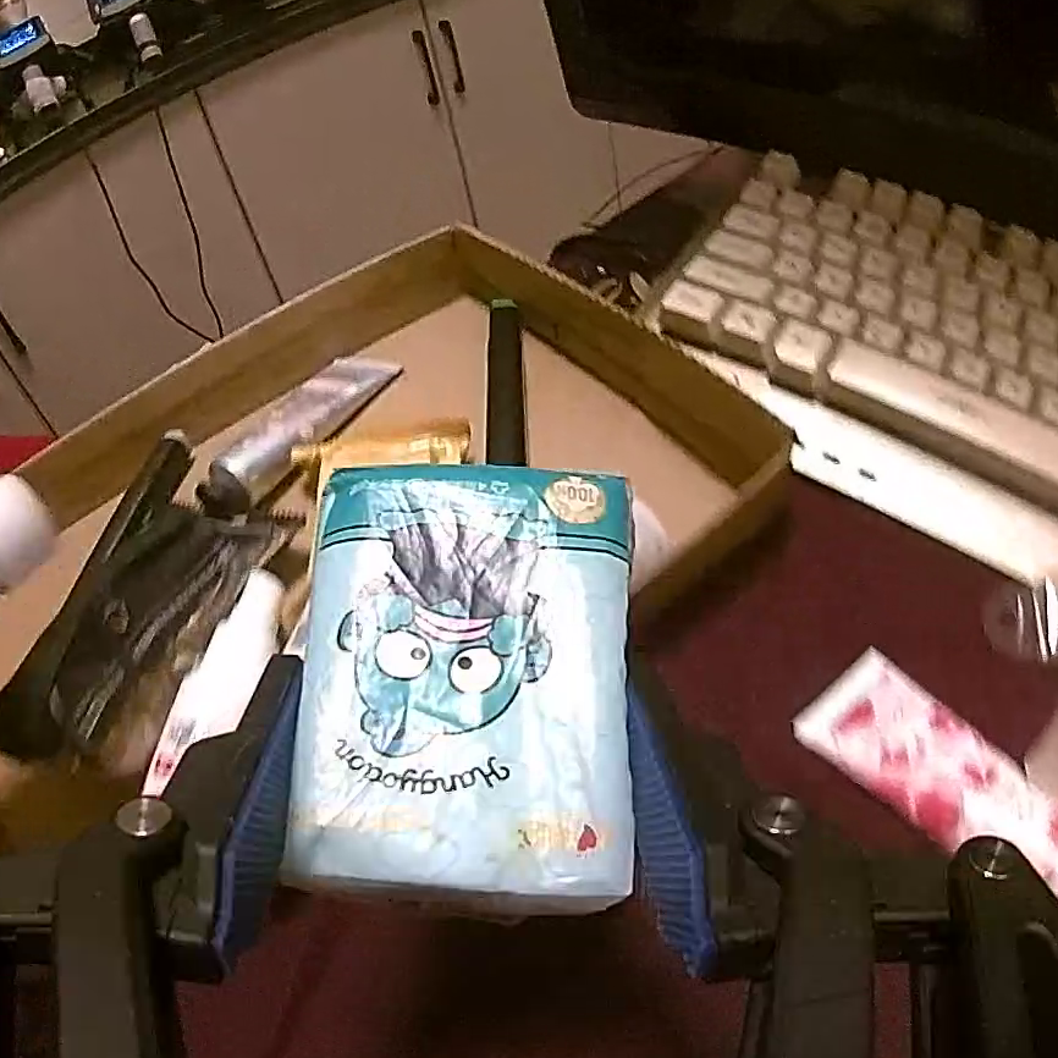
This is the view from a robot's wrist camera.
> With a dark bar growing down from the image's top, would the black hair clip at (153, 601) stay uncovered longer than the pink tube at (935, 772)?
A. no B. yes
A
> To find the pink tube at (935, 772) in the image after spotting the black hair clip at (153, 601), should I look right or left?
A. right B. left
A
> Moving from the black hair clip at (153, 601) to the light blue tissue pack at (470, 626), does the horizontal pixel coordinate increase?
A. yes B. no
A
